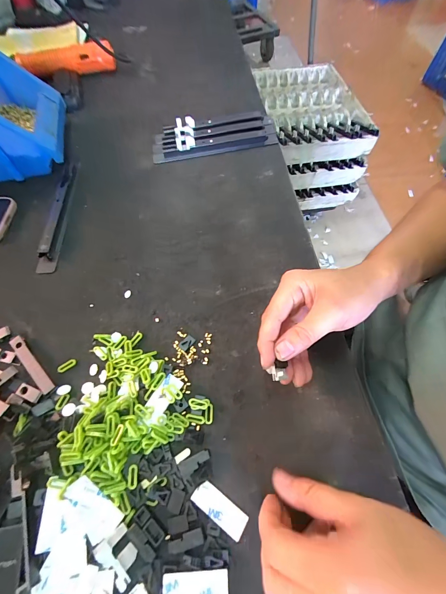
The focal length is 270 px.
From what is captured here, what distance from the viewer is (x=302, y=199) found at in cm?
108.8

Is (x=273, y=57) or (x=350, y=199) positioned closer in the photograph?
(x=350, y=199)

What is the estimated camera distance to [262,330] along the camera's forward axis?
0.838 feet

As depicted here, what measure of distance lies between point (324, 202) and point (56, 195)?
1018 millimetres

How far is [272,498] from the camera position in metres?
0.23

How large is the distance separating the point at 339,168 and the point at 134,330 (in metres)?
1.02

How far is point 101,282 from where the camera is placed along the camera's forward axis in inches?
13.65

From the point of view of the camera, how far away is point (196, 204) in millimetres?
401

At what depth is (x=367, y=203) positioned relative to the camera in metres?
1.32

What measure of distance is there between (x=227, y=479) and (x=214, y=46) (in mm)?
899

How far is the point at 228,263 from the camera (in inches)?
13.92

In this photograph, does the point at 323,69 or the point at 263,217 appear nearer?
the point at 263,217

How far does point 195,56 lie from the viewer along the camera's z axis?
686mm

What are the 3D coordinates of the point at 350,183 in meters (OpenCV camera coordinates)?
(0.514, -0.455, 1.081)

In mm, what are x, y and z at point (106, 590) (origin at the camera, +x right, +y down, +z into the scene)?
(-92, 233, 213)

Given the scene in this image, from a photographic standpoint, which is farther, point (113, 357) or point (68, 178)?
point (68, 178)

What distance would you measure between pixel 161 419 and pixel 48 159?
0.41m

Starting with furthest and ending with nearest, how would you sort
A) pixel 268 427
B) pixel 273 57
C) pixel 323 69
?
pixel 273 57 > pixel 323 69 > pixel 268 427

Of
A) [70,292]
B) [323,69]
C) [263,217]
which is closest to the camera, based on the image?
[70,292]

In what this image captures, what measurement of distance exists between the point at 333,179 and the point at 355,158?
0.10 meters

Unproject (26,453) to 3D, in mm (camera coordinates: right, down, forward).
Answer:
(-186, 148, 254)

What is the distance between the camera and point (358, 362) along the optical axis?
0.36 meters

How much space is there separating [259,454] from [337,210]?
4.241ft
